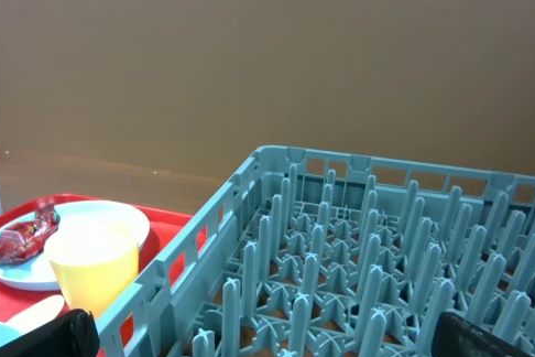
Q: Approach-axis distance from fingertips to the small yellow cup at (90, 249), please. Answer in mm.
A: 204 millimeters forward.
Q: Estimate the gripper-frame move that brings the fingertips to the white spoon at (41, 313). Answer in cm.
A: The TCP reaches the white spoon at (41, 313) after a tool-frame translation of 20.3 centimeters left, 16.0 centimeters down and 17.7 centimeters forward.
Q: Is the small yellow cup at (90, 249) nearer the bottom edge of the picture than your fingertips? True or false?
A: False.
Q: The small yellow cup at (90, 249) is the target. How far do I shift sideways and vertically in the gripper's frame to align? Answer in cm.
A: The sideways and vertical offset from the gripper's axis to the small yellow cup at (90, 249) is 15.8 centimeters left and 10.8 centimeters down.
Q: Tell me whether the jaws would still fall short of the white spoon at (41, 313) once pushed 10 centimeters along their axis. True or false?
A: true
